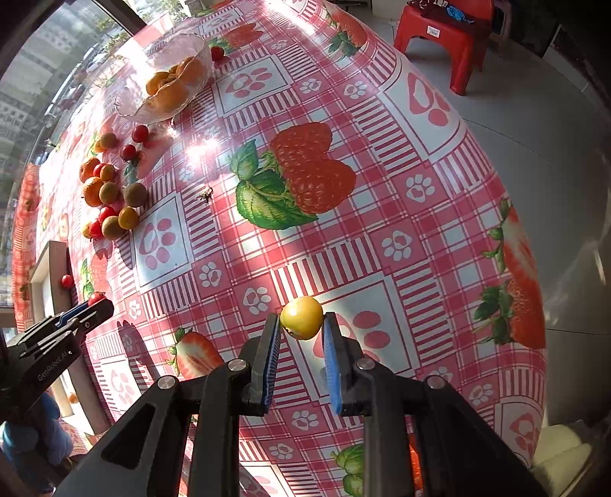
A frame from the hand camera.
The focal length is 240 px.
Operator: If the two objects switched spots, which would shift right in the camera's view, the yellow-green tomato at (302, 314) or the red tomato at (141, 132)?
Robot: the red tomato
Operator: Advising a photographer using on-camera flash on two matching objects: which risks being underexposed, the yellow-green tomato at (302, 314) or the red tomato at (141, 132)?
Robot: the red tomato
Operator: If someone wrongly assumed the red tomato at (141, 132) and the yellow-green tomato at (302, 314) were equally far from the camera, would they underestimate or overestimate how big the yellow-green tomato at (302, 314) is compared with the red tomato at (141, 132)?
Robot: overestimate
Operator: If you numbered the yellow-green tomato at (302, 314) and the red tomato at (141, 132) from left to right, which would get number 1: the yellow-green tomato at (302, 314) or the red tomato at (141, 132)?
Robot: the red tomato
